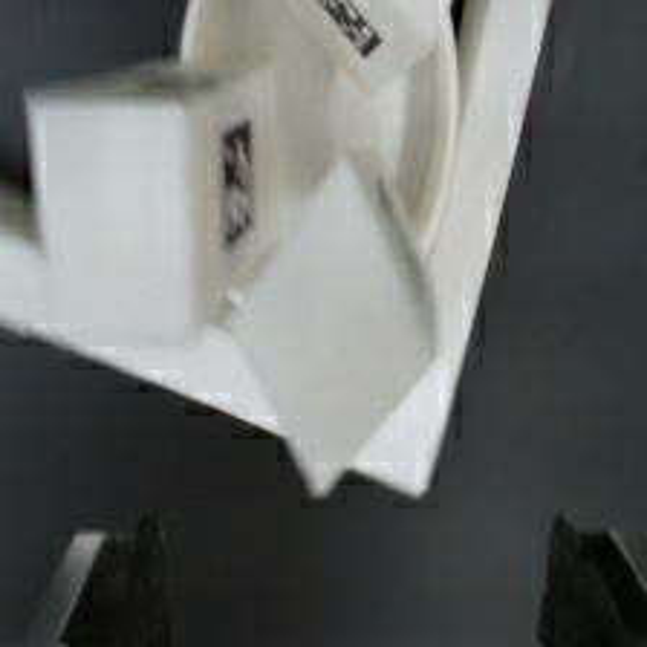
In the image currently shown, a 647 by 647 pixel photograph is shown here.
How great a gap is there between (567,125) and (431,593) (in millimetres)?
148

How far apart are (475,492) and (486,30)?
0.132 m

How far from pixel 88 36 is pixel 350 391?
14.7 cm

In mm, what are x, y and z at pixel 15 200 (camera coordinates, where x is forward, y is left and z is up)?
(191, 130, 28)

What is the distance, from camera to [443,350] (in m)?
0.185

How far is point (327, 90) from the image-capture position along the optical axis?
7.23 inches

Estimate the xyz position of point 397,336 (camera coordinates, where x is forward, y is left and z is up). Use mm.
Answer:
(103, -16, -2)

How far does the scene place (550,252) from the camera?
0.207 metres

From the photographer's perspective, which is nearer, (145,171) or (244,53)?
(145,171)

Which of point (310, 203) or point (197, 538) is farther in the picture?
point (197, 538)

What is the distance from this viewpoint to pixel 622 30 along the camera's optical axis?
18.8 centimetres

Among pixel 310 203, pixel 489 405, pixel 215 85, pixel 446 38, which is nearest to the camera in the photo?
pixel 310 203

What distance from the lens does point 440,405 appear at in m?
0.191

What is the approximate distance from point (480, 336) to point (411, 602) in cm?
9.3

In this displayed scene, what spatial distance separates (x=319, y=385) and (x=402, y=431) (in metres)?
0.096

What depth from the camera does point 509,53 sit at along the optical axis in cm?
16.1

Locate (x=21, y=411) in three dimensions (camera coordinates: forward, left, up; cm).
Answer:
(21.9, 14.7, -2.5)

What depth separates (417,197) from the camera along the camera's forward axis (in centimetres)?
18.7

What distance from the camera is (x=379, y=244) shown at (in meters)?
0.099

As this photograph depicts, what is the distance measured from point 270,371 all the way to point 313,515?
0.139 m

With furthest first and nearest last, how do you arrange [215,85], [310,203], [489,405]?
1. [489,405]
2. [215,85]
3. [310,203]

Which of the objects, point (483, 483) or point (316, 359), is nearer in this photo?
point (316, 359)

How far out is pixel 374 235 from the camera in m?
0.099
